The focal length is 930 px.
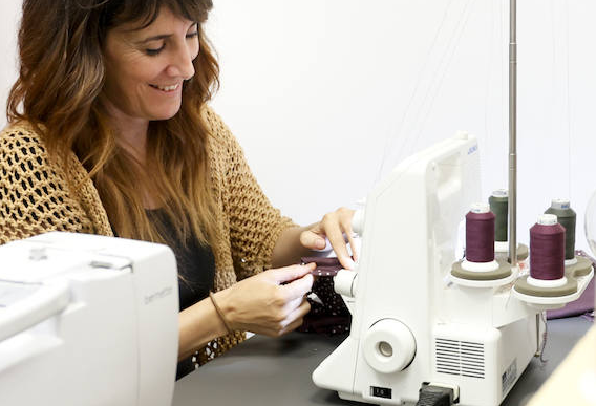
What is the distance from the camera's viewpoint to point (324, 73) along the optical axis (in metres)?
2.30

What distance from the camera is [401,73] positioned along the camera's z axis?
220 cm

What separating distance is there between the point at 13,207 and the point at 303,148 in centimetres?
100

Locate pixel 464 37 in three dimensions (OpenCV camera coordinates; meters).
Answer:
(0.38, -0.38, 2.10)

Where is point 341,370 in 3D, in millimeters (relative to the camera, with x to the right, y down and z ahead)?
(60, 216, 1242)

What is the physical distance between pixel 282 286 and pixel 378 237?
289mm

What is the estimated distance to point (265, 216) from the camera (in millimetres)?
1958

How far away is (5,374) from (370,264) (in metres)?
0.54

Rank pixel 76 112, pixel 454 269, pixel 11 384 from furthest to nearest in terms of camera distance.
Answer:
pixel 76 112, pixel 454 269, pixel 11 384

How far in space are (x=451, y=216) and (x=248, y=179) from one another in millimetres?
764

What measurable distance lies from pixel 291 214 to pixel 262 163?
0.15 meters

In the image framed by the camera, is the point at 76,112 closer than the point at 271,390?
No

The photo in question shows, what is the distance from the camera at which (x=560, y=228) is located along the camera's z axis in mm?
1114

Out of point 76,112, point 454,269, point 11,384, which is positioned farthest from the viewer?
point 76,112

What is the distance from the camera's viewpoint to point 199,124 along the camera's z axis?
1.79 metres

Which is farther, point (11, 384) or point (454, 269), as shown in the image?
point (454, 269)

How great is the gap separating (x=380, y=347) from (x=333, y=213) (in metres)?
0.56

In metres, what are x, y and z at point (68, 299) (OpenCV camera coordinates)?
(-0.19, 0.08, 0.85)

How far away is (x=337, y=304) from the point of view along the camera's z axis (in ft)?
4.86

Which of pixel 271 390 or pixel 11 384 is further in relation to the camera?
pixel 271 390

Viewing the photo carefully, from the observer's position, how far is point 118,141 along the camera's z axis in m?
1.70

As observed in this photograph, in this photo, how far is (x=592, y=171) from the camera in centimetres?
202

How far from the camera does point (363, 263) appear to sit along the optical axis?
1.23 meters
